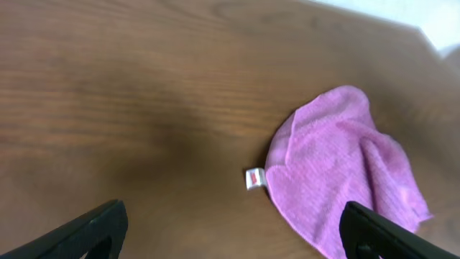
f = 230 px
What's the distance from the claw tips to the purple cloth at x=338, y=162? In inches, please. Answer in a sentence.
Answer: From the fingertips, the distance to the purple cloth at x=338, y=162 comes to 12.0 in.
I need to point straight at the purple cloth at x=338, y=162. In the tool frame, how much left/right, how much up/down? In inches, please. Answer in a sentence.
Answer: In the gripper's frame, pointing the fingers straight at the purple cloth at x=338, y=162 calls for a shift of 6.3 in right and 5.0 in down.
